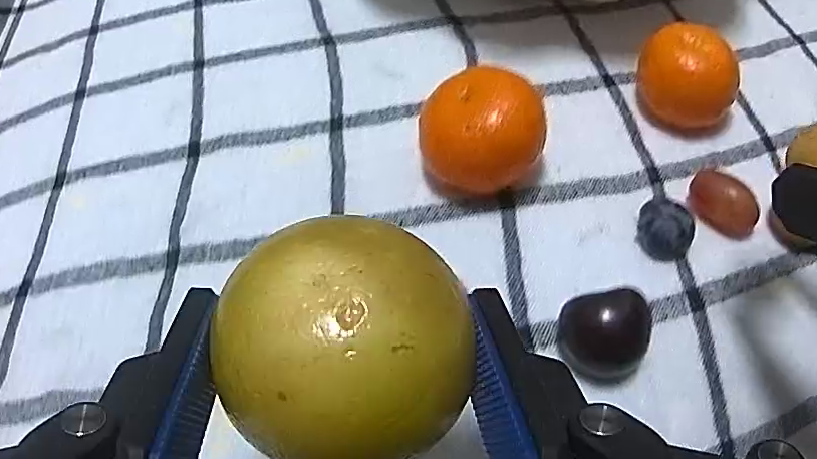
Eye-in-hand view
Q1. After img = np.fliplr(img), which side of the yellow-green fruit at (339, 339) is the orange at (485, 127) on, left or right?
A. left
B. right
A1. A

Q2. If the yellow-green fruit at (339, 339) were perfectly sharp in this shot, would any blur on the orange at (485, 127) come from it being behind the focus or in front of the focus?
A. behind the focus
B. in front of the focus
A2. A

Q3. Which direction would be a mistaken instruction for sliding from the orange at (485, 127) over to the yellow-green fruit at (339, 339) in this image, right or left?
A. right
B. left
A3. A

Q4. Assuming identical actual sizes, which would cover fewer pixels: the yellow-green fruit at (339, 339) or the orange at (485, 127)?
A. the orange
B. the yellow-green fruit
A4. A

